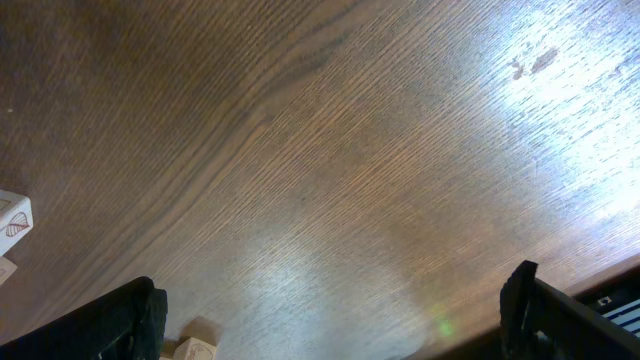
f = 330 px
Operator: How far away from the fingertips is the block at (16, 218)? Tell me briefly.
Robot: Looks like 23.4 centimeters.
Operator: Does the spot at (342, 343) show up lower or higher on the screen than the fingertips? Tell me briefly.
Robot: The spot at (342, 343) is lower in the image.
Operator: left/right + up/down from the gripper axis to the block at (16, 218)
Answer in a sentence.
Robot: Go 20.1 centimeters to the left and 4.2 centimeters down.
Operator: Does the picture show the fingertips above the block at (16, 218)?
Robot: No.
